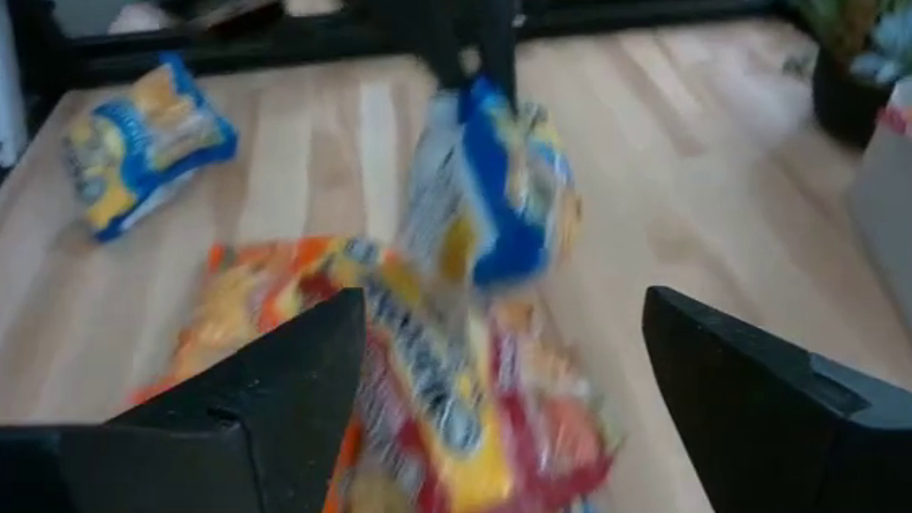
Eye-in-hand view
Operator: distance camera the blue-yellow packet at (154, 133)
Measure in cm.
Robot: I'd say 37.3 cm.
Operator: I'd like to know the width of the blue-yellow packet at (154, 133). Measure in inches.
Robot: Around 4.2 in, I'd say.
